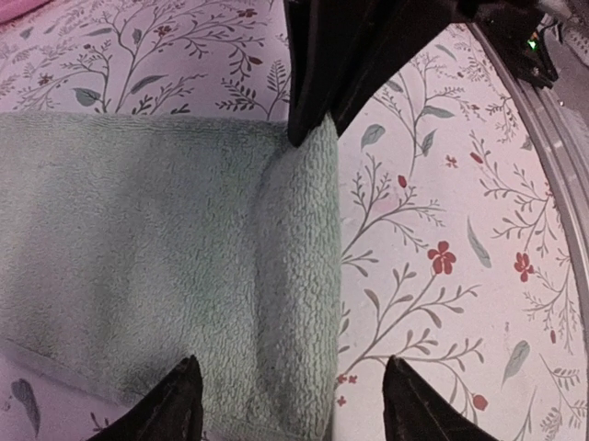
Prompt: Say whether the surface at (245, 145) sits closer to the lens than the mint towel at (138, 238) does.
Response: no

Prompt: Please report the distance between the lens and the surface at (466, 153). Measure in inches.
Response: around 7.4 in

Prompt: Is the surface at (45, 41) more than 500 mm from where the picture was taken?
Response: no

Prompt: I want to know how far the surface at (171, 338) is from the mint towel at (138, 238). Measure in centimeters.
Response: around 4.5 cm

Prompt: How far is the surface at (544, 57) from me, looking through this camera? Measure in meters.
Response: around 0.306 m

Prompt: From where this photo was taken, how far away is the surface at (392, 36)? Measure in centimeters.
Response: around 8.8 cm

